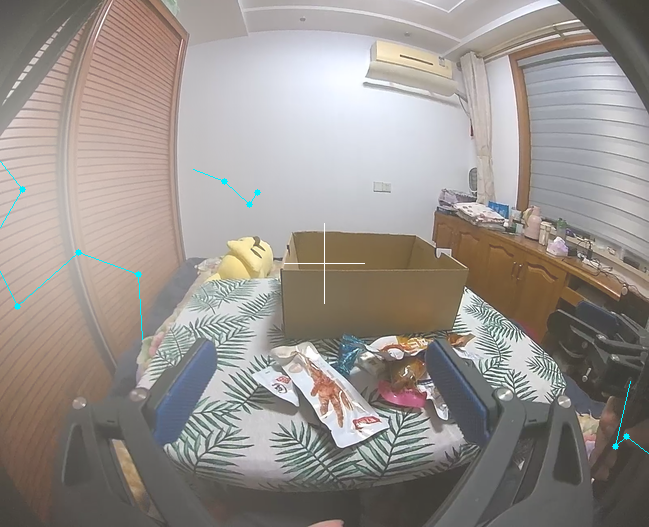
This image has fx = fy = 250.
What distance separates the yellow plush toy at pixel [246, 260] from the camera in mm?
1062 mm.

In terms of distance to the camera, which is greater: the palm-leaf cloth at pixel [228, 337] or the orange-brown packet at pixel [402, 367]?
The palm-leaf cloth.

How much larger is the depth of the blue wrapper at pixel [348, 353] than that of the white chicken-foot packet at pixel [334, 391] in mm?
69 mm.

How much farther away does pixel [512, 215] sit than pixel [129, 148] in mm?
950 mm.

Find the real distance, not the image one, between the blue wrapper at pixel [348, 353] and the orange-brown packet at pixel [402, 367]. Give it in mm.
82 mm.

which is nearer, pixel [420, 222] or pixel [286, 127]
Pixel [286, 127].

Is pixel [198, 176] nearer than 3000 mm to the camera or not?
Yes.

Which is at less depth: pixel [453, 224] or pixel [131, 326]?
Pixel [131, 326].

